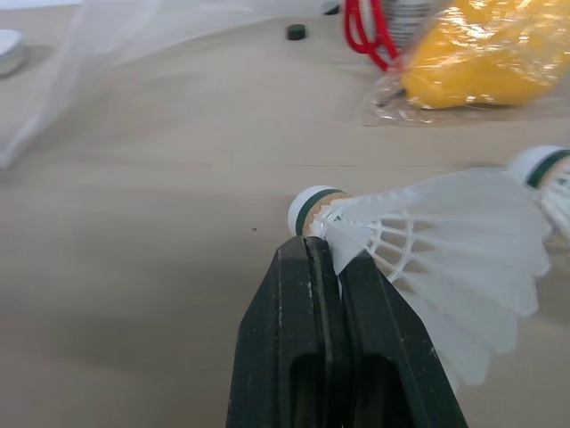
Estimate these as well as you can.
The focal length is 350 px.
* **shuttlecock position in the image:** x=427, y=241
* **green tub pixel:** not visible
